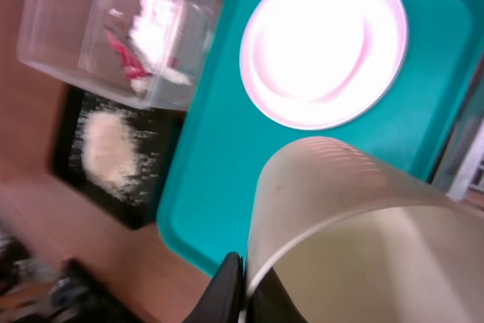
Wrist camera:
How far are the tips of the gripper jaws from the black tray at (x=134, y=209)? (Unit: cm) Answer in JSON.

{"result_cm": 42.9}

